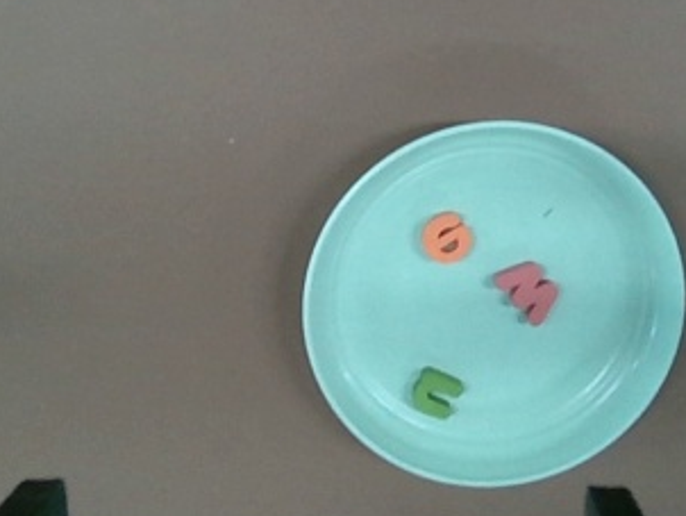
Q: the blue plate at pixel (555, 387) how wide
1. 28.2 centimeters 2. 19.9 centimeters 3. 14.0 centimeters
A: 2
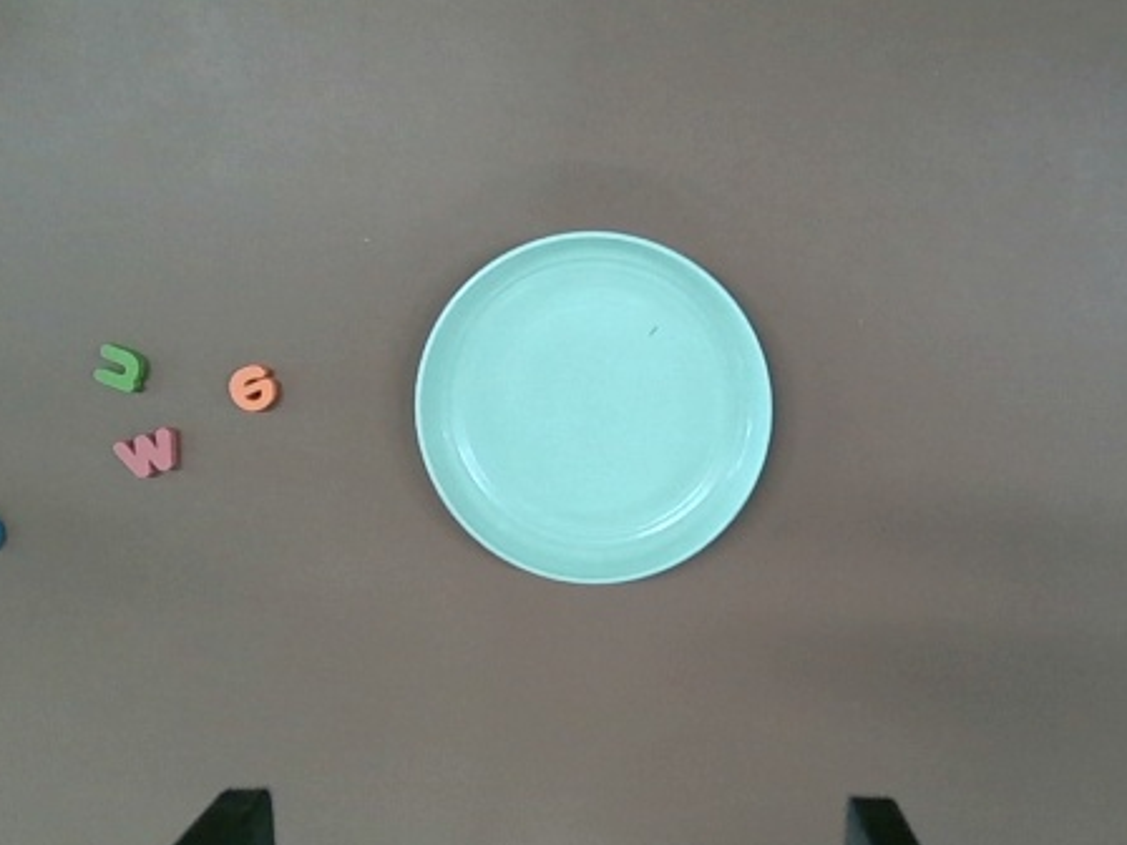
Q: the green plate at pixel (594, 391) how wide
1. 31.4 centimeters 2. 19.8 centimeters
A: 2
